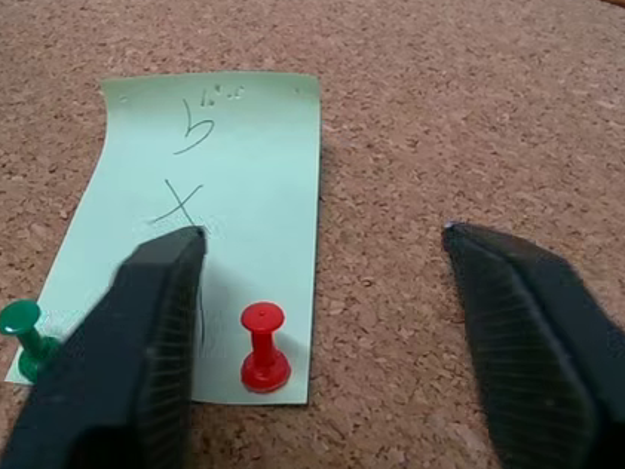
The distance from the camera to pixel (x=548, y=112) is 0.154m.
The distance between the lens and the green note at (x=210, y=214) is 0.120m.
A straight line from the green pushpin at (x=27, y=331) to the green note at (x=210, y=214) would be 0.044m long.
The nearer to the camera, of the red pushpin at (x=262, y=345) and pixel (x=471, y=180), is the red pushpin at (x=262, y=345).
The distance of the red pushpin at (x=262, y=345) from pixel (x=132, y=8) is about 0.129m.
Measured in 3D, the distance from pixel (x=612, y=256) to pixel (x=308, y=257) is 0.062m.
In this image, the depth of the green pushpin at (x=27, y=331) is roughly 0.088m.
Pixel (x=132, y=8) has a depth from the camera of 0.175m.
